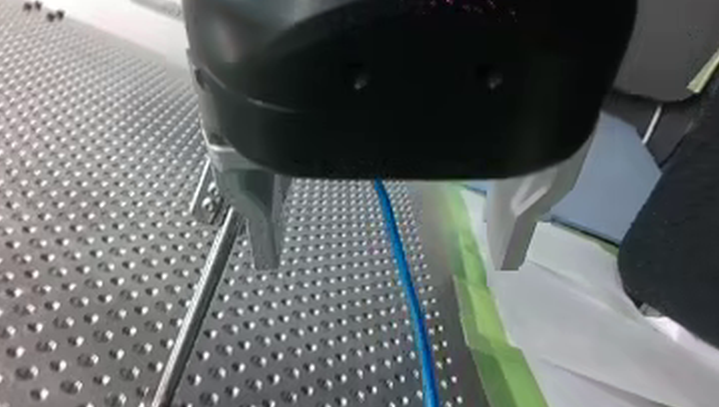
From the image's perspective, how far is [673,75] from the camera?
126.6 centimetres

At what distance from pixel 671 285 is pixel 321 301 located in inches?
22.15

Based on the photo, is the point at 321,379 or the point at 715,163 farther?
the point at 715,163

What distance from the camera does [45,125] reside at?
19.17 inches

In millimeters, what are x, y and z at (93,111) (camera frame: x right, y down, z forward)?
(-245, -85, 558)

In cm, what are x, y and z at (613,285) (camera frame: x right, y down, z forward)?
(33.6, 10.9, 81.5)

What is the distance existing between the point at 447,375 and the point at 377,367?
2.21 inches

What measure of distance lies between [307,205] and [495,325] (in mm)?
199

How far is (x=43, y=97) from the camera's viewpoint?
0.539m

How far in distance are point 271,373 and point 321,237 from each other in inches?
7.83

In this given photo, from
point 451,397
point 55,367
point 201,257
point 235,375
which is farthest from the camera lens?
point 201,257

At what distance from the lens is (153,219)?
42.4cm

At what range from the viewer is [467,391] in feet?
1.297

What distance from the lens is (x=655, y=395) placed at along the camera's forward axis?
1.711 feet

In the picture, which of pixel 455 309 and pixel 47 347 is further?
pixel 455 309

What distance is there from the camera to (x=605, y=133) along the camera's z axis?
1296 millimetres

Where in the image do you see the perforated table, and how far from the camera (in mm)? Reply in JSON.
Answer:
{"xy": [33, 215], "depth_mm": 370}

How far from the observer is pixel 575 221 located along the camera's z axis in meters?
0.953
